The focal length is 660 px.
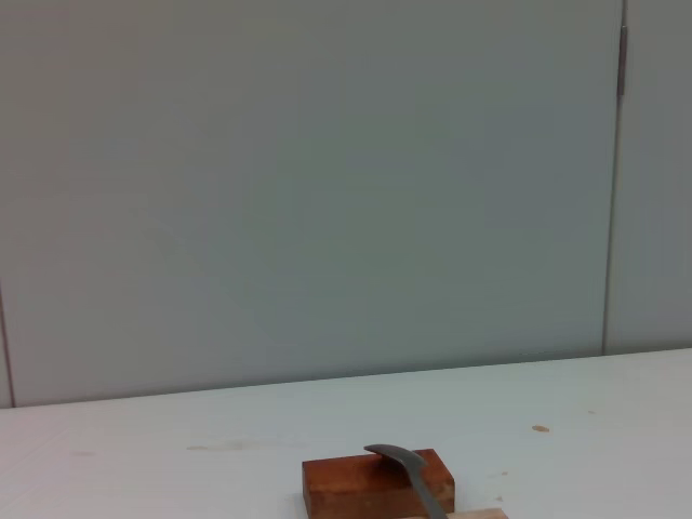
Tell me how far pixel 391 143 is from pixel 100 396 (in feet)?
0.797

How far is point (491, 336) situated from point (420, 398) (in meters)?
0.085

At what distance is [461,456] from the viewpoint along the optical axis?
329 millimetres

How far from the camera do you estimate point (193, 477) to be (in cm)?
31.7

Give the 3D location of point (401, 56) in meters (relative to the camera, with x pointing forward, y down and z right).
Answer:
(0.400, -0.125, 0.038)

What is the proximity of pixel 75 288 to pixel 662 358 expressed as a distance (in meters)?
0.396

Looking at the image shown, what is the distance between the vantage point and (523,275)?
1.487ft

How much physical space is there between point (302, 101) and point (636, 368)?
28.5 cm

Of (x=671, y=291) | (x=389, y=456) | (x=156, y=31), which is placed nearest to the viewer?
(x=389, y=456)

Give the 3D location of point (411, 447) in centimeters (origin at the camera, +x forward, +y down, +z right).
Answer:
(34.1, 9.6, 3.7)

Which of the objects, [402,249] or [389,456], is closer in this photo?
[389,456]

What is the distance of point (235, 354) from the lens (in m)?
0.428

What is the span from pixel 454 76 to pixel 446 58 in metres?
0.012

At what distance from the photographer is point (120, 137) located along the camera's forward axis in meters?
0.383

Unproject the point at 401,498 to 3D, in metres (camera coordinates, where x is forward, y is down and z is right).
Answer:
(0.267, 0.095, 0.025)

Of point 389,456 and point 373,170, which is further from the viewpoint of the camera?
point 373,170

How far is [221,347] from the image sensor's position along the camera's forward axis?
425 millimetres

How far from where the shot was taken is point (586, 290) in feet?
1.529

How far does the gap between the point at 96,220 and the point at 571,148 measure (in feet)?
0.996

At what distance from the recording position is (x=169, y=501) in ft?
0.972

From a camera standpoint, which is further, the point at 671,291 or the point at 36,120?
the point at 671,291

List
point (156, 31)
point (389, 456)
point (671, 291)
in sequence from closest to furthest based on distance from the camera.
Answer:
point (389, 456) → point (156, 31) → point (671, 291)

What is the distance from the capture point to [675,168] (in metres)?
0.456
